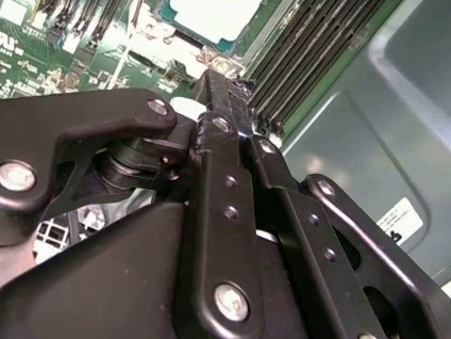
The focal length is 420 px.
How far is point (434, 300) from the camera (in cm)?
9.1
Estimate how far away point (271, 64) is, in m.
0.251
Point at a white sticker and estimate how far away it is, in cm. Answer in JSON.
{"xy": [400, 223], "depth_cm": 17.1}
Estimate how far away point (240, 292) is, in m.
0.065
